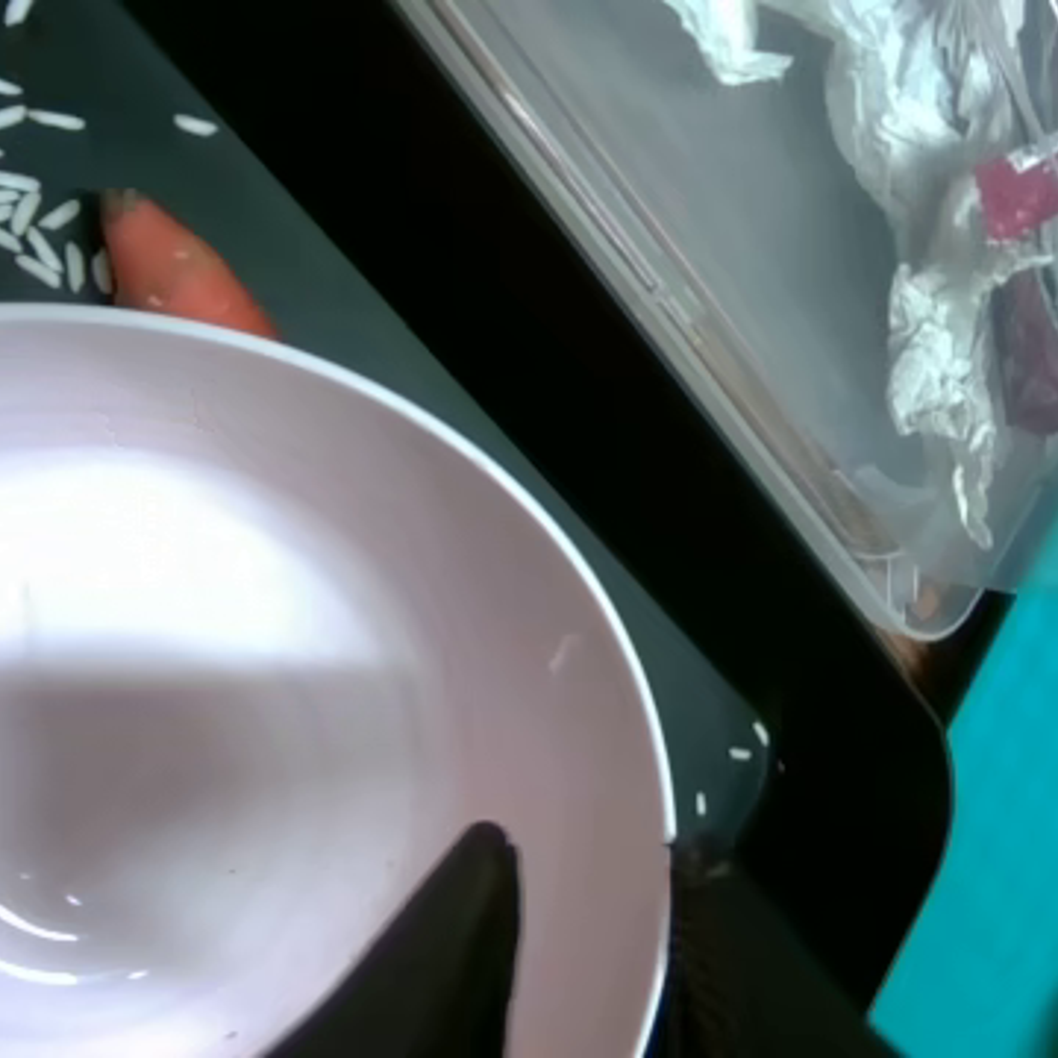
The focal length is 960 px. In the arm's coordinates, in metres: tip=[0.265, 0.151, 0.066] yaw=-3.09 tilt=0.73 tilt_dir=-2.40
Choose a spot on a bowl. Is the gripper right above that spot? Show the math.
Bowl: at (204, 671)
Where the gripper would land: (323, 723)
Offset right in the image: about -0.021 m
Offset up in the image: about 0.011 m
Image right, in the arm's axes = (cos(yaw), sin(yaw)) = (cos(-3.09), sin(-3.09)) = (-0.999, -0.052)
Image up, in the arm's axes = (-sin(yaw), cos(yaw)) = (0.052, -0.999)
Move = offset right * image right + offset up * image up = -0.021 * (-0.999, -0.052) + 0.011 * (0.052, -0.999) = (0.022, -0.010) m
Target = tip + move = (0.265, 0.151) + (0.022, -0.010) = (0.287, 0.141) m
Length of the move = sqrt(0.022^2 + (-0.010)^2) = 0.024 m
Lined up (within 0.02 m)? 0.024 >= 0.02, so no
